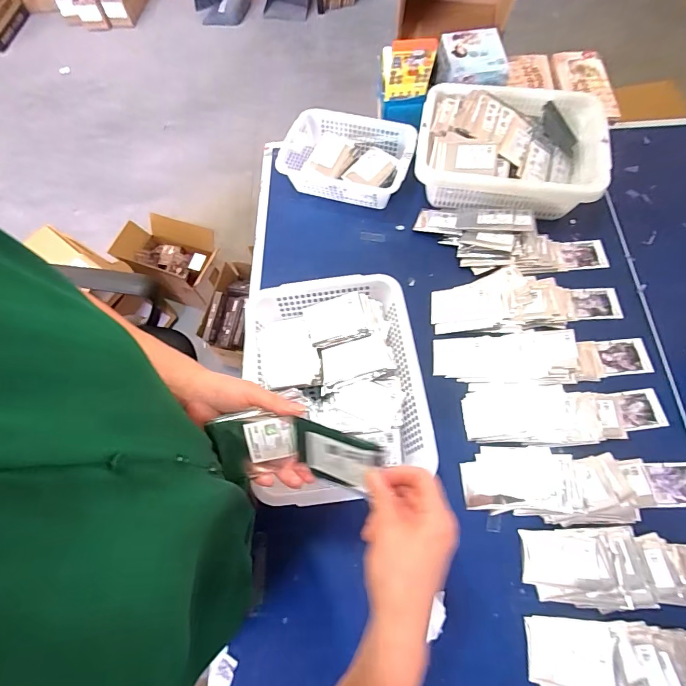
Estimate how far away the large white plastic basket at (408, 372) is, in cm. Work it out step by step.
Edge pixels: (340, 276), (340, 502)
True size ≈ 37.5 cm
Size in the image = 502 - 276 = 226 px
Focal length ≈ 400 px
Depth = focal length × true size / size in the image = 400 × 37.5 / 226 = 66.4 cm
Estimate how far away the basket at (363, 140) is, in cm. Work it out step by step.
Edge pixels: (280, 144), (408, 170)
True size ≈ 28.5 cm
Size in the image = √((408 - 280)² + (170 - 144)²) = 131 px
Depth = focal length × true size / size in the image = 400 × 28.5 / 131 = 87.0 cm
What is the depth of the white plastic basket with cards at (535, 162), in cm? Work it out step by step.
Edge pixels: (418, 140), (611, 161)
True size ≈ 40.2 cm
Size in the image = √((611 - 418)² + (161 - 140)²) = 194 px
Depth = focal length × true size / size in the image = 400 × 40.2 / 194 = 82.9 cm
